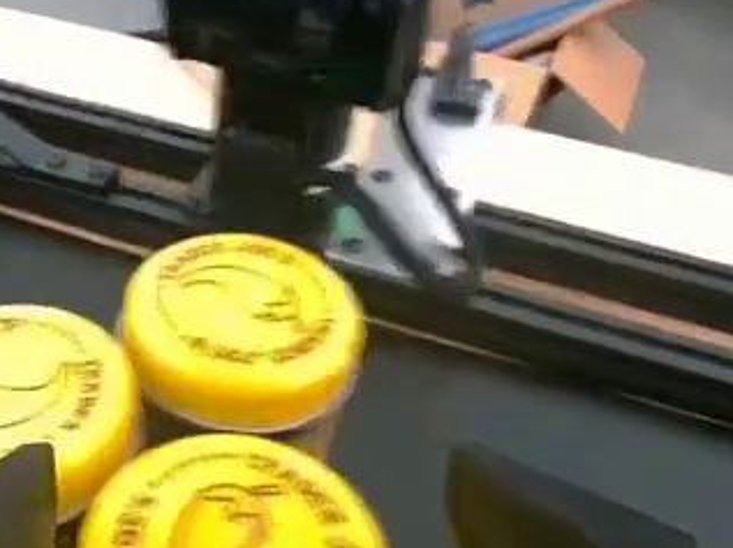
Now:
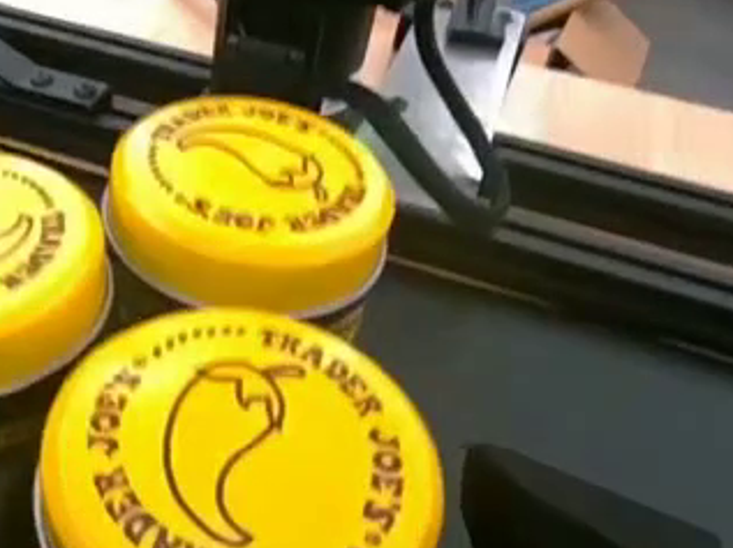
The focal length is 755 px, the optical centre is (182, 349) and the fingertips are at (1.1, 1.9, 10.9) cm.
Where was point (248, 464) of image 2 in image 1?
out of view
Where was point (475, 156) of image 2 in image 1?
[451, 227]
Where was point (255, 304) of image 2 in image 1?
[246, 423]
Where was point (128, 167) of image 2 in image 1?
[139, 305]
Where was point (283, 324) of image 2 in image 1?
[265, 449]
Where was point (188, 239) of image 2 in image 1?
[189, 371]
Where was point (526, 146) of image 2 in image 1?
[501, 214]
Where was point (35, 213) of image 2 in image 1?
[71, 361]
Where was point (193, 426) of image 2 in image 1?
[194, 539]
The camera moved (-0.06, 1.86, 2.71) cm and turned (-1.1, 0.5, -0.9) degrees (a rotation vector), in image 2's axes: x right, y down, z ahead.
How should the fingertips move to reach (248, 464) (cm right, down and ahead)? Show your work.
Match in image 1: out of view, so can't triangulate
Depth by eye ≈ 8.7 cm
Right of the camera = (x − centre x) × depth / focal length = (248 − 182) × 8.7 / 755 = 0.8 cm
Down from the camera = (y − centre y) × depth / focal length = (464 − 349) × 8.7 / 755 = 1.3 cm
From the fingertips = (right, down, depth) − fingertips = (0.8, 1.3, 8.7) − (1.1, 1.9, 10.9) = (-0.3, -0.6, -2.2) cm
Between the fingers? maybe
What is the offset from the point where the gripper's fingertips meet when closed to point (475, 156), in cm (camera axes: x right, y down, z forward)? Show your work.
Match in image 1: (451, 227)
Lens distortion: small
Corrected for the turn = (451, 227) rotated by (1.1, -0.5, 0.9) degrees = (446, 217)
Shift in y = 217 − 156 = 61 px
Pixels from centre = 217 − 349 = -132 px
Depth = (focal length × move down − pixels from centre × move ahead) / shift = (755 × 1.86 − (-132) × 2.71) / 61 = (1404.3 − (-357.72)) / 61 = 1762.02 / 61 = 28.9 cm
Right of the camera = (x − centre x) × depth / focal length = (475 − 182) × 28.9 / 755 = 11.2 cm
Down from the camera = (y − centre y) × depth / focal length = (156 − 349) × 28.9 / 755 = -7.4 cm
From the fingertips = (right, down, depth) − fingertips = (11.2, -7.4, 28.9) − (1.1, 1.9, 10.9) = (10.1, -9.3, 18.0) cm
Between the fingers? no
